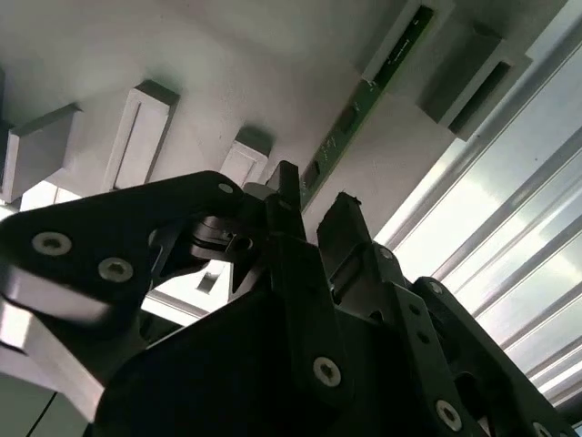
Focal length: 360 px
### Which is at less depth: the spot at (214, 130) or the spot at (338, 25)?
spot at (338, 25)

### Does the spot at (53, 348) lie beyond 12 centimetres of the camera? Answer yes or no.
no

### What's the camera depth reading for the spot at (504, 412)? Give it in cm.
8.4

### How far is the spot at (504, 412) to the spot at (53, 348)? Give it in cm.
9.7

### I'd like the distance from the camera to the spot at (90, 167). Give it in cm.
18.1

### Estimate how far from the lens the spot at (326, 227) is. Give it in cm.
14.9

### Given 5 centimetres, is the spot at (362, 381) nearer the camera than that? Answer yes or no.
no

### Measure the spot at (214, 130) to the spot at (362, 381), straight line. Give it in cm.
13.0

